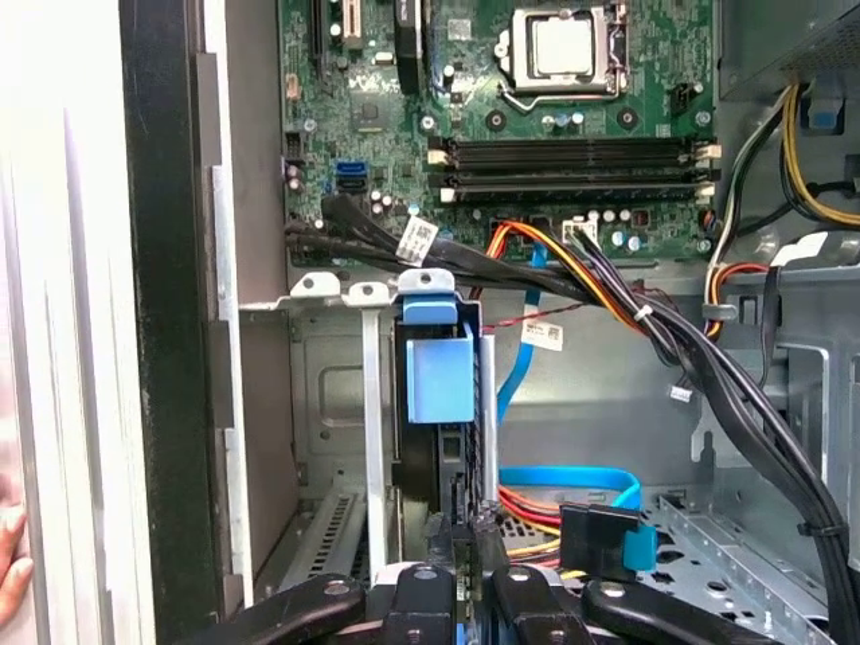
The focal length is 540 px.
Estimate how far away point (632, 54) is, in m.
0.298
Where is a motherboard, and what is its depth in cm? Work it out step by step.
Location: (466, 114)
Endpoints: (284, 130), (712, 130)
Apparent size = 712 - 284 = 428 px
Actual size ≈ 24.3 cm
Depth = focal length × actual size / apparent size = 540 × 24.3 / 428 = 30.7 cm
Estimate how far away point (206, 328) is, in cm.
15.1
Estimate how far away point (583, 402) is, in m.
0.328
